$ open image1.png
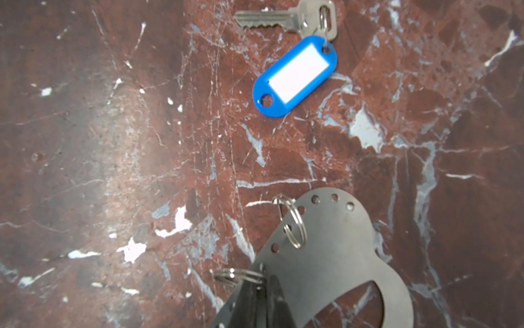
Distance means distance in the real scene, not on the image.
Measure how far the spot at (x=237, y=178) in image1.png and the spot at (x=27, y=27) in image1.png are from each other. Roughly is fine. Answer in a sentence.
The spot at (x=237, y=178) in image1.png and the spot at (x=27, y=27) in image1.png sit about 13 cm from each other.
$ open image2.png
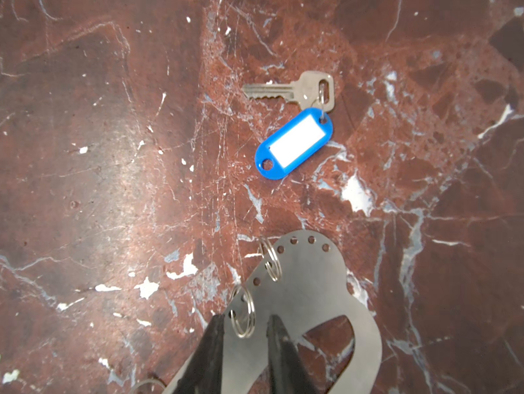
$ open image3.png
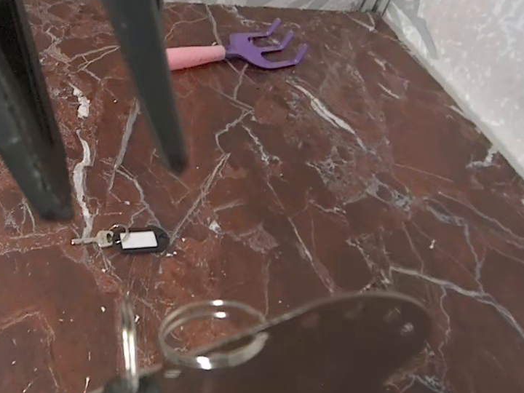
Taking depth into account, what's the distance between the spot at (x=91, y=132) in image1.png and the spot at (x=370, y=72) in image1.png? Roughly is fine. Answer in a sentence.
In the real scene, the spot at (x=91, y=132) in image1.png and the spot at (x=370, y=72) in image1.png are separated by 14 cm, point to point.
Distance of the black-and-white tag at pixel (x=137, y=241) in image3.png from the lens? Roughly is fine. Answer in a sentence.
The distance from the camera to the black-and-white tag at pixel (x=137, y=241) in image3.png comes out to 40 cm.
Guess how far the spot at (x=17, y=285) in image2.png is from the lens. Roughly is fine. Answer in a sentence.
Seen from the camera, the spot at (x=17, y=285) in image2.png lies at a depth of 11 cm.
